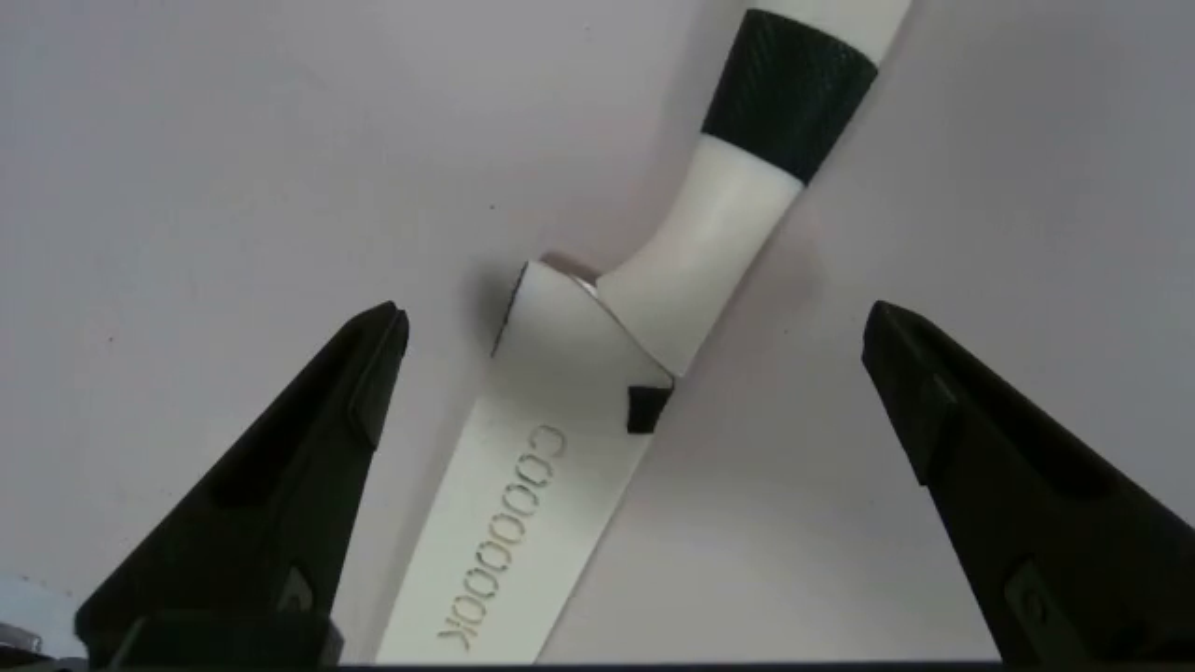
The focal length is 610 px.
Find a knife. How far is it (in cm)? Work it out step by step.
Pixel: (600, 342)
Opposite edges: (528, 264), (691, 359)
Apparent size = sqrt((691 - 528)^2 + (359 - 264)^2) = 189 px
True size: about 4.4 cm
Distance from the camera = focal length * true size / apparent size = 610 * 4.4 / 189 = 14.2 cm
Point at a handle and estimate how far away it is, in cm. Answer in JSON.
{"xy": [811, 43], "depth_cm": 11.2}
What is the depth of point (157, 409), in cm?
17.5
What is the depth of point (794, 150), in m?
0.122
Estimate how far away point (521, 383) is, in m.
0.149
